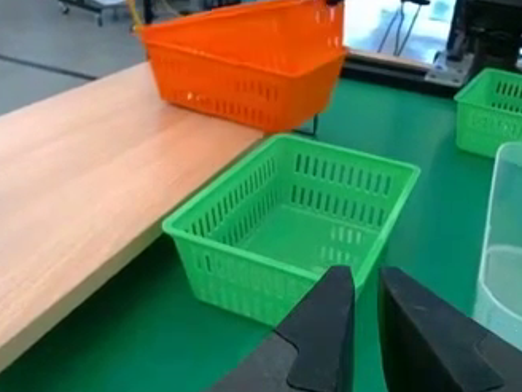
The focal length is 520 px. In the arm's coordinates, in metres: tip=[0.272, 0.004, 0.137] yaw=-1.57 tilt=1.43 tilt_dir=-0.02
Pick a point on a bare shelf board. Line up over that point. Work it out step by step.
Bare shelf board: at (11, 196)
Where the gripper would land: below the image
Offset right in the image ~ -0.177 m
Offset up in the image ~ 0.172 m
Image right, in the arm's axes = (cos(yaw), sin(yaw)) = (cos(-1.57), sin(-1.57)) = (0.001, -1.000)
Image up, in the arm's axes = (-sin(yaw), cos(yaw)) = (1.000, 0.001)
Move = offset right * image right + offset up * image up = -0.177 * (0.001, -1.000) + 0.172 * (1.000, 0.001) = (0.172, 0.177) m
Target = tip + move = (0.272, 0.004) + (0.172, 0.177) = (0.444, 0.181) m
Distance to move = sqrt(0.172**2 + 0.177**2) = 0.247 m
Lined up to begin with (within 0.02 m)? 0.247 >= 0.02, so no
